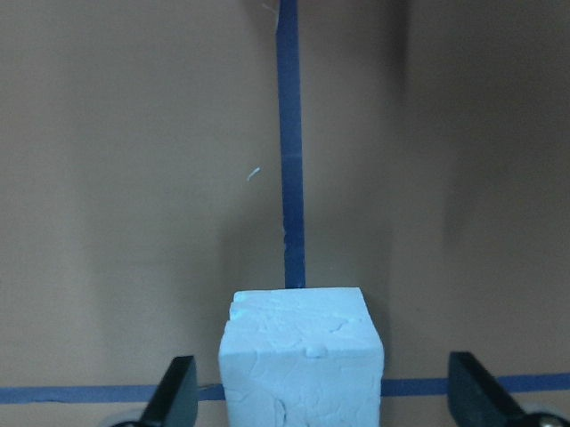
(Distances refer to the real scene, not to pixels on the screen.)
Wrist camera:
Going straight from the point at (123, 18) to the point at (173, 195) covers 0.080 m.
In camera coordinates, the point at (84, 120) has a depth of 0.188 m.
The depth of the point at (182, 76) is 0.184 m.
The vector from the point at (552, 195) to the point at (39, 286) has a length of 0.251 m.
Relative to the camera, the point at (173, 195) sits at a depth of 0.194 m.
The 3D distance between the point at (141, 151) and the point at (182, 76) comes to 0.039 m.
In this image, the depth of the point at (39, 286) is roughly 0.204 m.
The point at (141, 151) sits 0.190 m from the camera.
